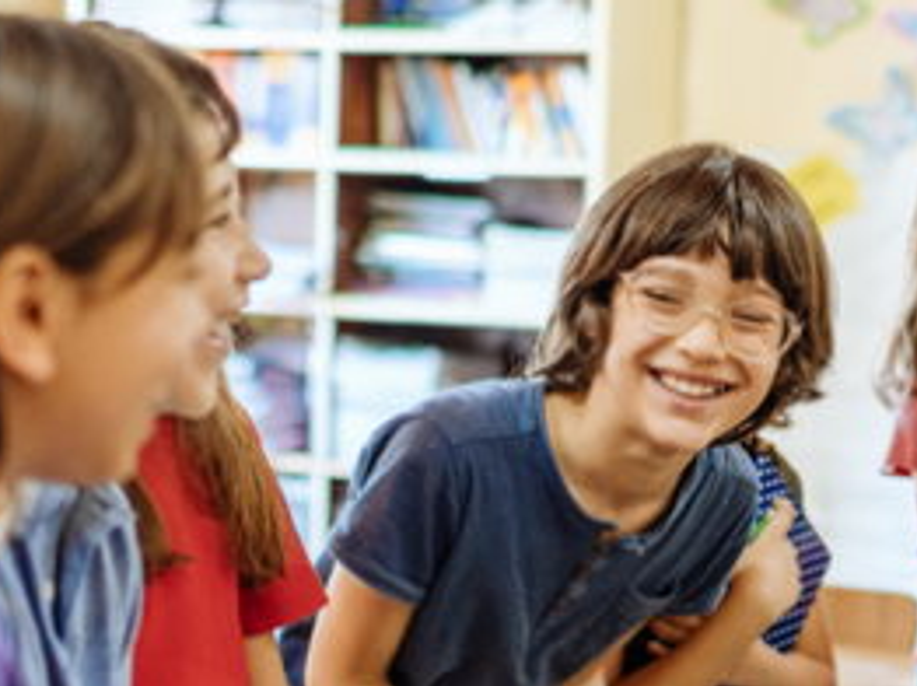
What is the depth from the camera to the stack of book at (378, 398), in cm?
349.6
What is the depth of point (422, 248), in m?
3.51
